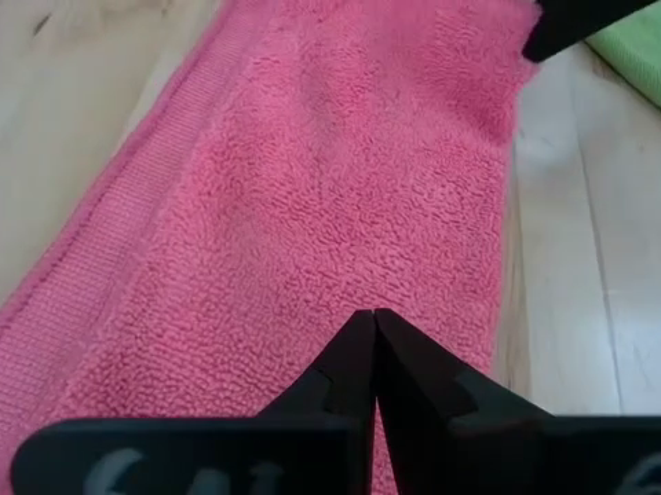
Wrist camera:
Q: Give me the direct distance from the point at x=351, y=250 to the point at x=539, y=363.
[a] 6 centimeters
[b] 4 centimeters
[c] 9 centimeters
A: c
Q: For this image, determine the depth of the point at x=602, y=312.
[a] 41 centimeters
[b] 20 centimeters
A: b
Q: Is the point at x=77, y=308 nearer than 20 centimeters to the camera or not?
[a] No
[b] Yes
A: b
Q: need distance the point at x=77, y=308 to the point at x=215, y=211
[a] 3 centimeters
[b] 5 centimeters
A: b
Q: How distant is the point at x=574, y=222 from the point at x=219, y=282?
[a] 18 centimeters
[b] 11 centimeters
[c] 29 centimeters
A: a
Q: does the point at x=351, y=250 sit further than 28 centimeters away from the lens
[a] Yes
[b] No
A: b
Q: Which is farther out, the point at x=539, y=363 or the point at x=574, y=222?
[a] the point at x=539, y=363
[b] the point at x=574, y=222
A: b
